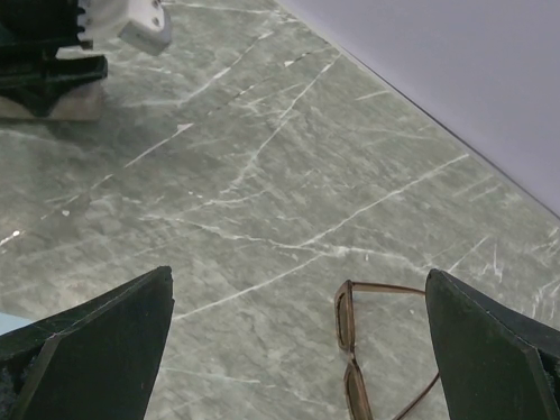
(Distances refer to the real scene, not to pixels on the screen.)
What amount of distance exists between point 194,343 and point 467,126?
48.4 centimetres

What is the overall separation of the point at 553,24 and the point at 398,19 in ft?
0.656

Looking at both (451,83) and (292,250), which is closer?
(292,250)

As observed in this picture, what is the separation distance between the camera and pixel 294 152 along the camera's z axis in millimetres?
549

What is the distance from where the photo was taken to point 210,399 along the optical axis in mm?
382

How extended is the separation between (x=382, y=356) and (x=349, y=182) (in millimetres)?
213

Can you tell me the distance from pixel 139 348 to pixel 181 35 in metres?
0.564

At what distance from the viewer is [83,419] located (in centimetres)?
9.5

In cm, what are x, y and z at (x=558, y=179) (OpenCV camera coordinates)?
(38.6, -4.3, 58.3)

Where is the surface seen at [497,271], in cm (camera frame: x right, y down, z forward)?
(27.1, 7.6, 52.6)

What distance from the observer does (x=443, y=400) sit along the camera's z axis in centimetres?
42.6

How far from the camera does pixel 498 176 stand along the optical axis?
613 mm

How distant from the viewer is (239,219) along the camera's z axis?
482 millimetres

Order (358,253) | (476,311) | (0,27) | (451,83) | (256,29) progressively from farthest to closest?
1. (256,29)
2. (451,83)
3. (358,253)
4. (0,27)
5. (476,311)

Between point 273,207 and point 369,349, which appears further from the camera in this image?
point 273,207

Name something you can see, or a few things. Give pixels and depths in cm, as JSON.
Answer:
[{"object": "sunglasses", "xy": [358, 399], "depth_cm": 39.0}]

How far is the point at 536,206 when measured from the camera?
60.1 centimetres

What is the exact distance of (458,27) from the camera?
56.1 cm
